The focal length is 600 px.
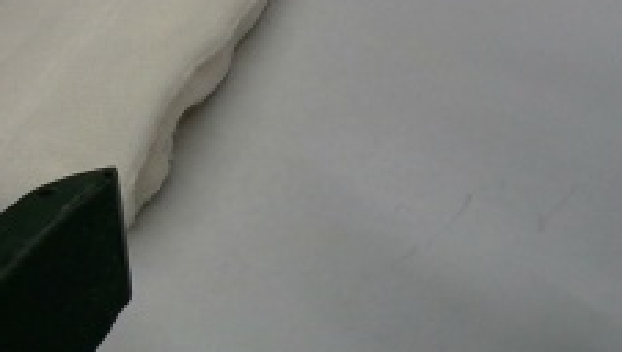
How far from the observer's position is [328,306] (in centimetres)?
14.1

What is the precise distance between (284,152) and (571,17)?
0.095 m

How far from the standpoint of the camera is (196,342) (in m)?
0.144

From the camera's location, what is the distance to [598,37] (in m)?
0.166

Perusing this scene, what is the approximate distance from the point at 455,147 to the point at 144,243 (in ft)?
0.284

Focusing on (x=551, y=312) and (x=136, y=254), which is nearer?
(x=551, y=312)

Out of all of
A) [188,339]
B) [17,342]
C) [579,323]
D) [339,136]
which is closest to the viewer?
[17,342]

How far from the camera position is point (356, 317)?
13.8 centimetres

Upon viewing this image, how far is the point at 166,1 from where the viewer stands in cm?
19.3

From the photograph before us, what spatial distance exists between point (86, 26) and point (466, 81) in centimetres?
12.1

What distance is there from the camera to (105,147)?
161mm

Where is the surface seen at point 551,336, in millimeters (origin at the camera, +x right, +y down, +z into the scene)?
(51, 34, 125)

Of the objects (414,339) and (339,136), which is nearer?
(414,339)

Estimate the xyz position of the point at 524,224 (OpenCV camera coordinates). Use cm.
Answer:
(5.1, 1.1, 14.0)

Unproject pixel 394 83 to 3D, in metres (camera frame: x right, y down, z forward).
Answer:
(0.025, -0.027, 0.174)

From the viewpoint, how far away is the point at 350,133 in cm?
16.8

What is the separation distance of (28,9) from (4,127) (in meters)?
0.057

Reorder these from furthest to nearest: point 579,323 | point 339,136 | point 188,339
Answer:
point 339,136, point 188,339, point 579,323

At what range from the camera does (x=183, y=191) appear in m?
0.171

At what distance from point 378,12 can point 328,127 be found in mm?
49

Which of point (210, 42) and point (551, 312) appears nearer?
point (551, 312)

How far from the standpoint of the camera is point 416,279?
0.139 meters

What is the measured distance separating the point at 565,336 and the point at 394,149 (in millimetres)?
63
